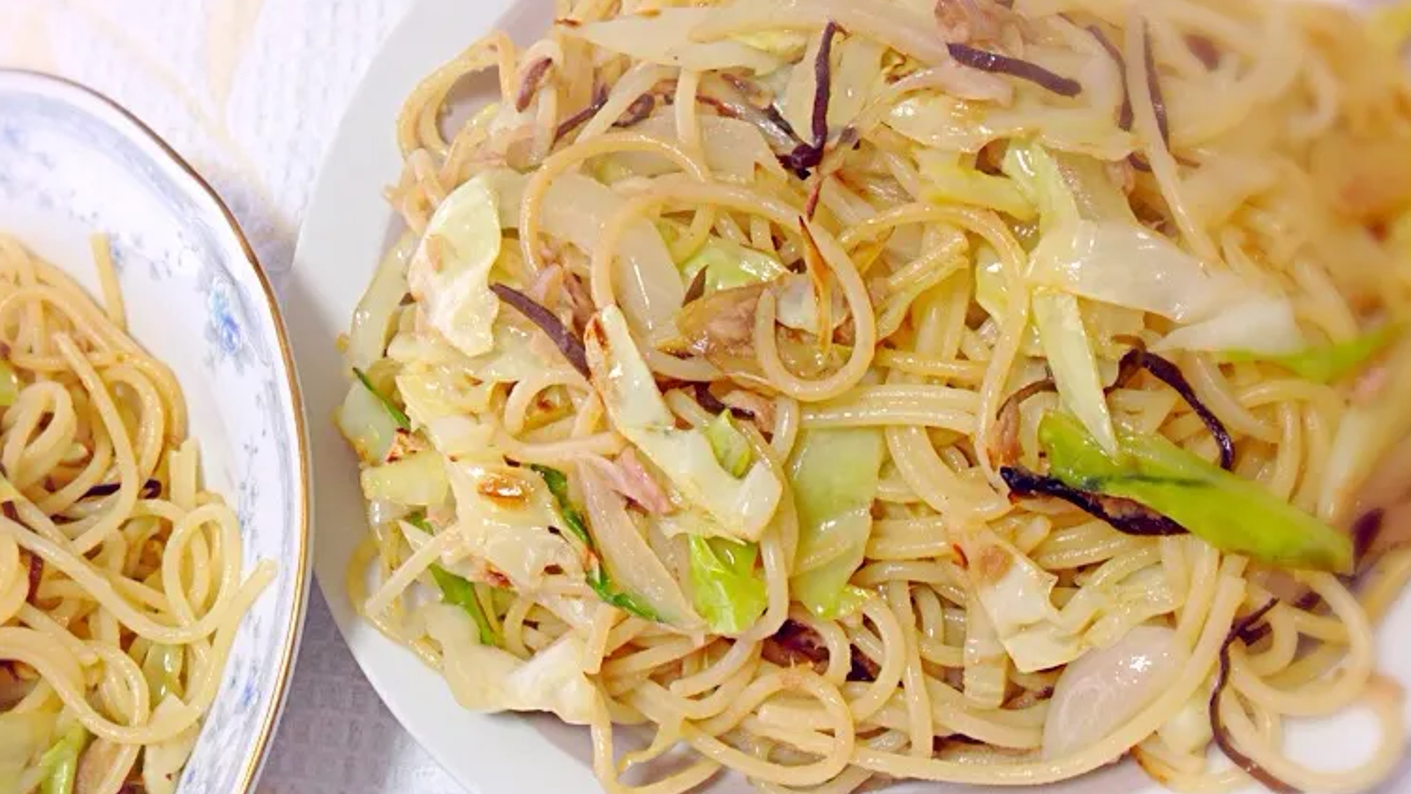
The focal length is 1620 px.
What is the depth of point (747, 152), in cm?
29.6
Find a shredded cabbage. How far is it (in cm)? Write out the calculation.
Pixel: (1194, 498)
Edges: (1040, 434), (1351, 562)
Apparent span = sqrt((1351 - 1040)^2 + (562 - 434)^2) = 336 px
True span ≈ 5.7 cm
Distance = focal length * true span / apparent span = 1620 * 5.7 / 336 = 27.5 cm
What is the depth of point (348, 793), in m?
0.34
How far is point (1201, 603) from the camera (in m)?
0.28
